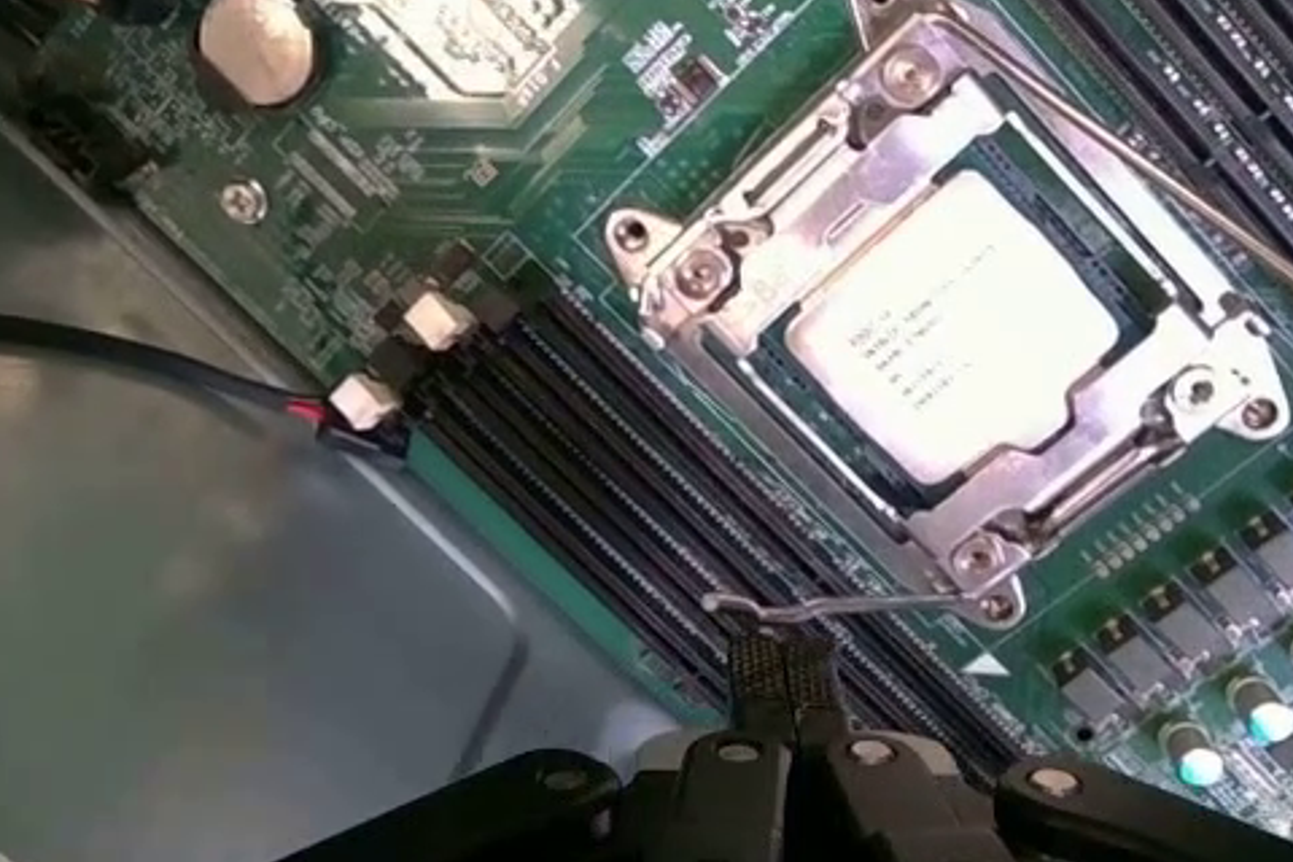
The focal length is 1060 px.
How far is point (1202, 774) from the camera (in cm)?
18.5
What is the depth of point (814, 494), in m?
0.186
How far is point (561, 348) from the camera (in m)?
0.181
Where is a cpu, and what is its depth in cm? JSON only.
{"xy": [968, 335], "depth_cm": 16.7}
